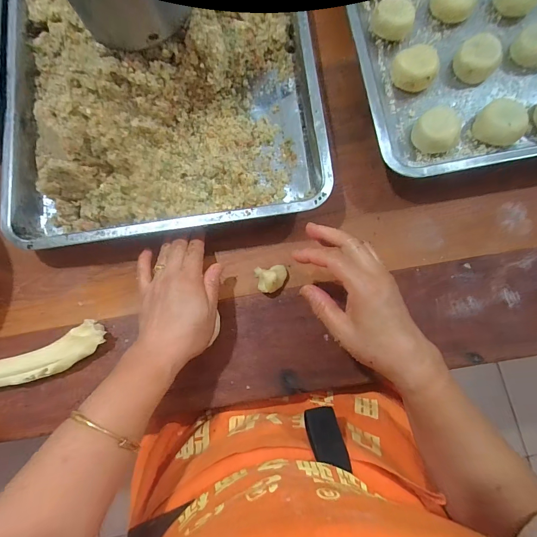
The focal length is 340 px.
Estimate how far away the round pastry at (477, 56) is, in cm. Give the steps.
Opposite edges: (457, 78), (498, 38)
Physical size ≈ 7.2 cm
Apparent size = √((498 − 457)² + (78 − 38)²) = 57 px
Depth = focal length × physical size / apparent size = 340 × 7.2 / 57 = 42.9 cm
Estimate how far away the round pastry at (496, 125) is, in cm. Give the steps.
Opposite edges: (471, 125), (529, 124)
Physical size ≈ 6.9 cm
Apparent size = √((529 − 471)² + (125 − 124)²) = 58 px
Depth = focal length × physical size / apparent size = 340 × 6.9 / 58 = 40.4 cm
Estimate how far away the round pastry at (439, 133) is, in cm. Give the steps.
Opposite edges: (411, 130), (461, 130)
Physical size ≈ 6.1 cm
Apparent size = 461 − 411 = 50 px
Depth = focal length × physical size / apparent size = 340 × 6.1 / 50 = 41.5 cm
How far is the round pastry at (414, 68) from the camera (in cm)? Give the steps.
Opposite edges: (415, 45), (414, 93)
Physical size ≈ 6.2 cm
Apparent size = √((415 − 414)² + (93 − 45)²) = 48 px
Depth = focal length × physical size / apparent size = 340 × 6.2 / 48 = 43.9 cm
